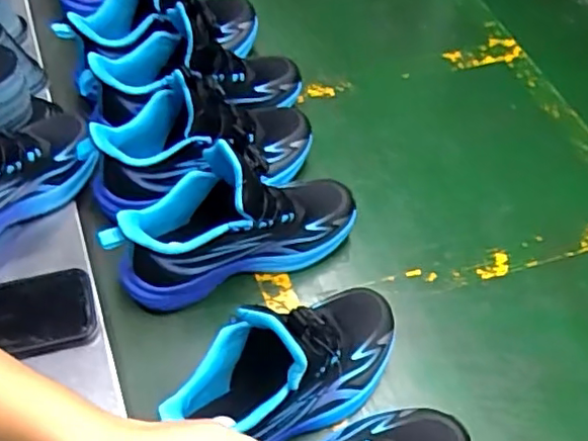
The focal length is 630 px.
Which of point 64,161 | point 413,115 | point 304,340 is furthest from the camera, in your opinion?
point 413,115

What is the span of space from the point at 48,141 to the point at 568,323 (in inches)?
21.55

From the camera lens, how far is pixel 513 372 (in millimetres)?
594

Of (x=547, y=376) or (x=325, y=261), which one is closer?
(x=547, y=376)

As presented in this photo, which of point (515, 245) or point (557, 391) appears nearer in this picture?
point (557, 391)

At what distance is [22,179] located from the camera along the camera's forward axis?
59.8cm

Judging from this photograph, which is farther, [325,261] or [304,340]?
[325,261]

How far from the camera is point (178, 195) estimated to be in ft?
2.00

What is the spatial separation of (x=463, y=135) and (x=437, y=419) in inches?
15.51

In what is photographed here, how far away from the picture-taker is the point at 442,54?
885mm

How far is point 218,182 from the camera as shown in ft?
1.97

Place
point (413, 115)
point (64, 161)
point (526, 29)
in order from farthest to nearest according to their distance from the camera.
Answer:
point (526, 29) > point (413, 115) > point (64, 161)

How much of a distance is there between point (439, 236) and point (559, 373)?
0.18 meters

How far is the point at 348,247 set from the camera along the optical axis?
66.7 cm

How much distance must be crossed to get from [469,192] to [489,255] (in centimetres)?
8.6

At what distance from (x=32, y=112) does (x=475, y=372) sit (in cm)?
55.2

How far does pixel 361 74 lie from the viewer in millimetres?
838

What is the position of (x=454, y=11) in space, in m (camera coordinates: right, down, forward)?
(0.226, -0.293, 0.950)

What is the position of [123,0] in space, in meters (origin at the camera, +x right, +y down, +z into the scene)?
(-0.210, -0.269, 0.788)

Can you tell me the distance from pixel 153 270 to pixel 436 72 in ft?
1.64

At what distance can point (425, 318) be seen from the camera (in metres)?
0.63

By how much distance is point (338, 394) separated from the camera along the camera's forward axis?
527 millimetres

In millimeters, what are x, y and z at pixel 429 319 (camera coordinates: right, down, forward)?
(133, 99, 627)
